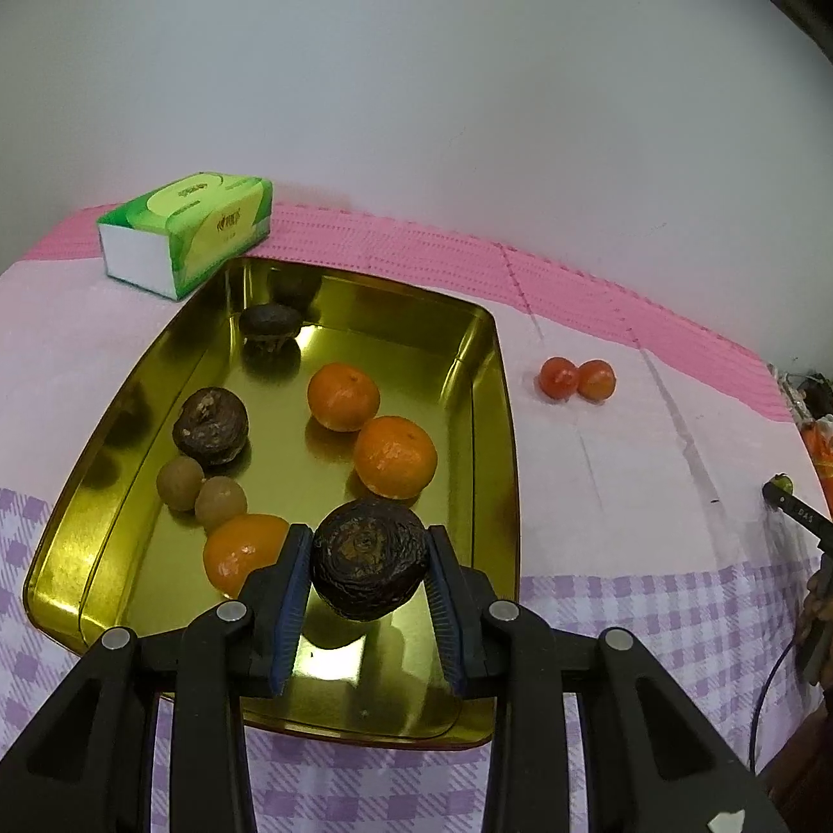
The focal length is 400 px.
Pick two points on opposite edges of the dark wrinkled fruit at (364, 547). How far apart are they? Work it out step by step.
Actual size ≈ 3.5 cm
Edge pixels: (343, 504), (395, 610)
Apparent size = √((395 − 343)² + (610 − 504)²) = 118 px
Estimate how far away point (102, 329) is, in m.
0.23
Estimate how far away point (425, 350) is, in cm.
26.5
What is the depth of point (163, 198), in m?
0.24
